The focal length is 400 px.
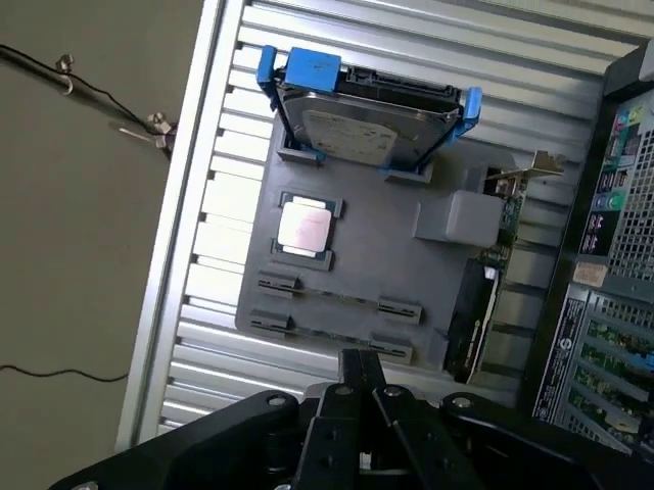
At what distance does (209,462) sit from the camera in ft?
0.28

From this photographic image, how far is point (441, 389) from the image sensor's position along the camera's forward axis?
376mm

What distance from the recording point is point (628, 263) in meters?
0.29

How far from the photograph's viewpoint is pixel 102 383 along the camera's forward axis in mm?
1284

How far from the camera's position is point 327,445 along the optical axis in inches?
3.14

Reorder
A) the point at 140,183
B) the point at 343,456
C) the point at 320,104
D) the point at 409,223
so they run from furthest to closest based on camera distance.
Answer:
the point at 140,183, the point at 409,223, the point at 320,104, the point at 343,456

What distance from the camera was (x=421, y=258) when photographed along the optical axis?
0.36 m

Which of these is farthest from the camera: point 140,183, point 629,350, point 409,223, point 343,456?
point 140,183

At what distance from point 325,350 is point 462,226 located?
0.667 feet

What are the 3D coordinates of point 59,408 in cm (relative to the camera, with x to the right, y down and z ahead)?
(-87.3, 52.2, 130.1)

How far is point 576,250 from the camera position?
0.35 m

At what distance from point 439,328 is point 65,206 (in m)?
1.31

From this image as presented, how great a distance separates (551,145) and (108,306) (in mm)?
1305

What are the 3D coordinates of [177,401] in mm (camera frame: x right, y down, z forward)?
(-144, 147, 387)

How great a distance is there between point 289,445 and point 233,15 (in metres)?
0.38

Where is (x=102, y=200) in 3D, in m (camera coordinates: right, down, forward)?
(-0.703, -0.155, 1.255)

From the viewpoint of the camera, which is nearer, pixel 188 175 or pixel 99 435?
pixel 188 175

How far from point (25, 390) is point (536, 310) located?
1.57 m

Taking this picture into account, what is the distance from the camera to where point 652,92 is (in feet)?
1.00

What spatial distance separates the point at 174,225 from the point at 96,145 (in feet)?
3.57

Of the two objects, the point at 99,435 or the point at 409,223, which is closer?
the point at 409,223

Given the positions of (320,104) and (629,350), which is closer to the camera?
(320,104)

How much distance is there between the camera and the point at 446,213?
23.6 centimetres
